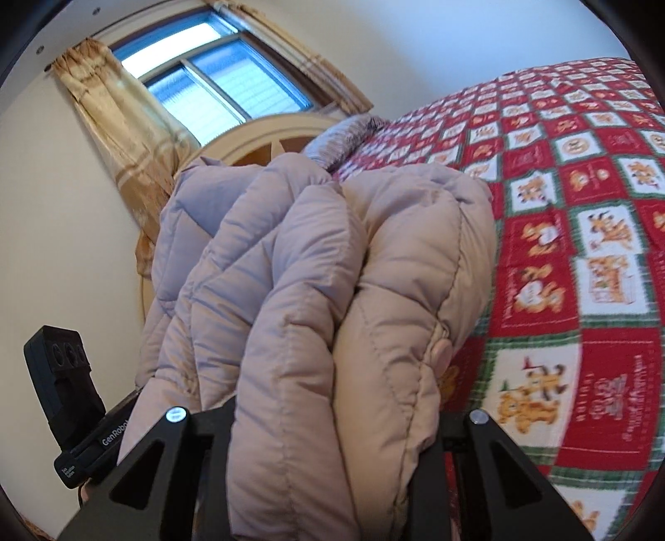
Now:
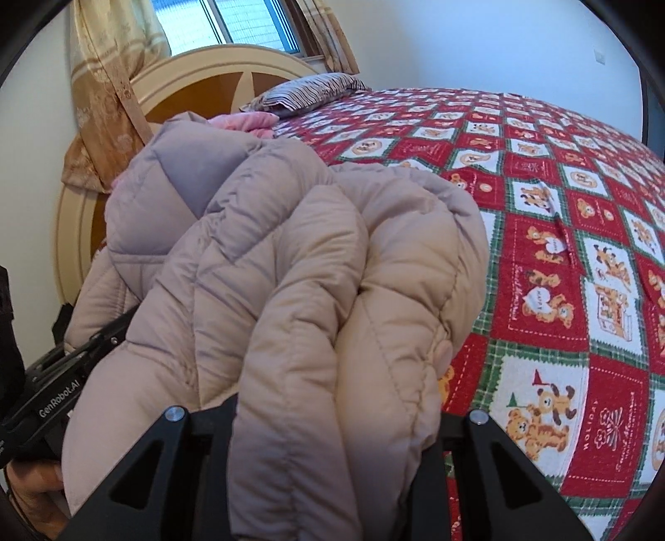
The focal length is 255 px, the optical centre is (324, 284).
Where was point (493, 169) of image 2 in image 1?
[494, 177]
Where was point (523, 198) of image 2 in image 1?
[519, 197]
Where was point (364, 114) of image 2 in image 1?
[387, 154]
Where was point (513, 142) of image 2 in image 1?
[510, 136]
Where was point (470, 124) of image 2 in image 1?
[472, 132]
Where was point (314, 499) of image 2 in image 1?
on the gripper
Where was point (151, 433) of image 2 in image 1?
on the gripper
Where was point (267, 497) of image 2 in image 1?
on the gripper
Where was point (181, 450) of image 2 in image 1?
on the gripper
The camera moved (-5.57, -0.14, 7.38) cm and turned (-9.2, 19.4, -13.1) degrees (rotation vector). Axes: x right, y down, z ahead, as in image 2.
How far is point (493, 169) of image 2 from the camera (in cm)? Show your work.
In image 1: (494, 177)
Lens distortion: too large to triangulate
Estimated depth ≈ 27.4 cm
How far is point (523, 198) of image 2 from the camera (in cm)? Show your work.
In image 1: (519, 197)
Lens distortion: too large to triangulate
Estimated depth ≈ 22.2 cm
